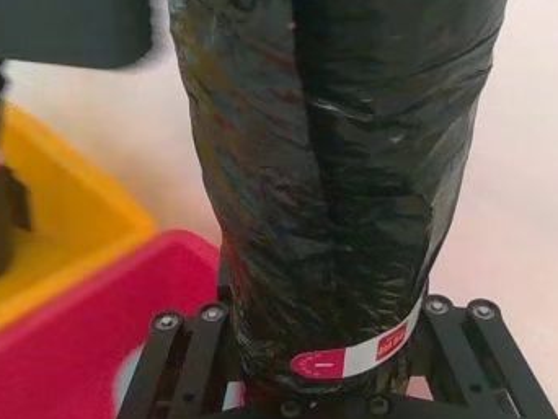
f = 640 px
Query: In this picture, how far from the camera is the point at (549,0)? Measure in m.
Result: about 0.224 m
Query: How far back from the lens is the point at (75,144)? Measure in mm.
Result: about 464 mm
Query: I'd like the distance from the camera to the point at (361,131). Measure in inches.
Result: about 3.2 in
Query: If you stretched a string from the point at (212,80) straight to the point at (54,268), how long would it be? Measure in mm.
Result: about 356 mm
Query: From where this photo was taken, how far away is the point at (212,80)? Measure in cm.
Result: about 8.0 cm
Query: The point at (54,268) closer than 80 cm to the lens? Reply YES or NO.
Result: YES
